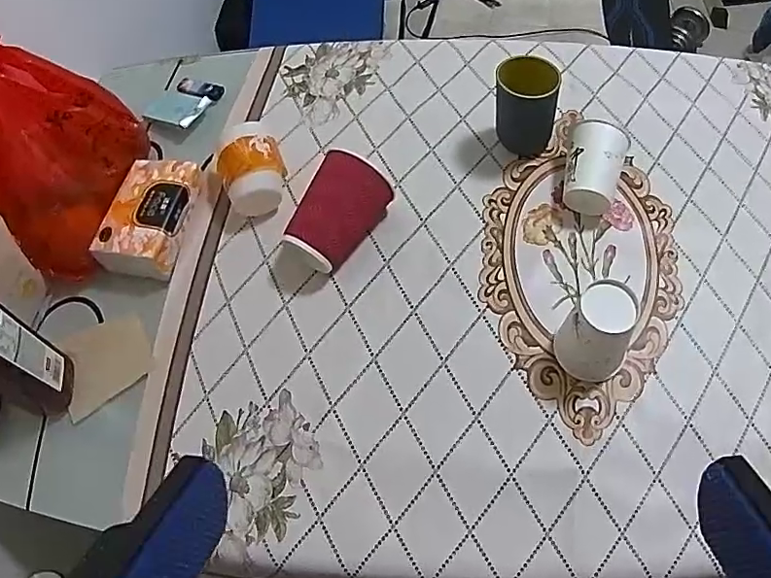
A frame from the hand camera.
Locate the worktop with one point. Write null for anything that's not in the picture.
(436,424)
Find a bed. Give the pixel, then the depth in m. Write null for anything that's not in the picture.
null
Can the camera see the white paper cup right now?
Yes
